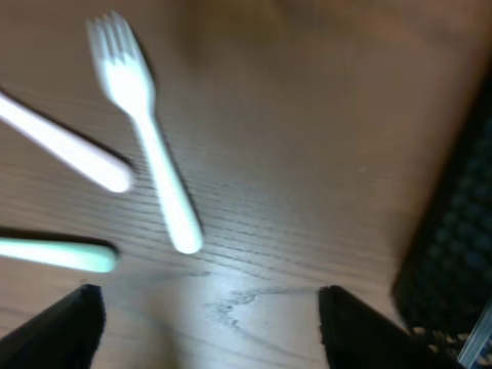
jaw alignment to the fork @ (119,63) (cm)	left 5.3 / up 5.0
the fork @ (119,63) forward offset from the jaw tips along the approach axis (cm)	14.2
